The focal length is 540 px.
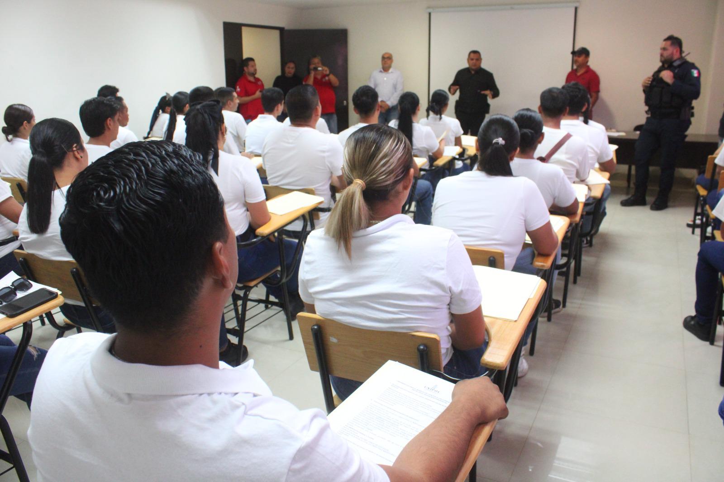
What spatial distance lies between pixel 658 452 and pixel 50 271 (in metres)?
2.50

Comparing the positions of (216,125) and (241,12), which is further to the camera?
(241,12)

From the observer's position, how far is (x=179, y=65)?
24.1 ft

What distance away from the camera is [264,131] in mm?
4742

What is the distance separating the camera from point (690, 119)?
17.5 ft

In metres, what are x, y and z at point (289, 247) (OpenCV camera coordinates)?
(-0.42, 0.04, 3.12)

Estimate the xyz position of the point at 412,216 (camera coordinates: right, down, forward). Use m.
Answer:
(0.48, -0.24, 5.17)

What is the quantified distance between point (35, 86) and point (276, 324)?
14.2 feet

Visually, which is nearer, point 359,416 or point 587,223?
point 359,416

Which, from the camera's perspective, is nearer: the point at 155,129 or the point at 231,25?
the point at 155,129

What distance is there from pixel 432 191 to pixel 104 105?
2722mm

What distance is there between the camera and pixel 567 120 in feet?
13.2

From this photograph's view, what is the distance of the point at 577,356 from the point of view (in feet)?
9.05

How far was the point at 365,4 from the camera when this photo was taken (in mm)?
9070

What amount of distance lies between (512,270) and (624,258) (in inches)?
77.2

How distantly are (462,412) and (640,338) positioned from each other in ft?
7.63

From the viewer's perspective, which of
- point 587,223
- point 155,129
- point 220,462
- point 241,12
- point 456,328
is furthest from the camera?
point 241,12

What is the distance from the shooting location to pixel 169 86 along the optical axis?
23.6 feet

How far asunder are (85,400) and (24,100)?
19.8 ft

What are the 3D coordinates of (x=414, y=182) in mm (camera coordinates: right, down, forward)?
(416, -458, 4227)

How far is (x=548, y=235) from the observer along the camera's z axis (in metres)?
2.27

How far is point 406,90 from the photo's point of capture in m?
9.12

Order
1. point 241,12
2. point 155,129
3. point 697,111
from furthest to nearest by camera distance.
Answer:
point 241,12
point 697,111
point 155,129
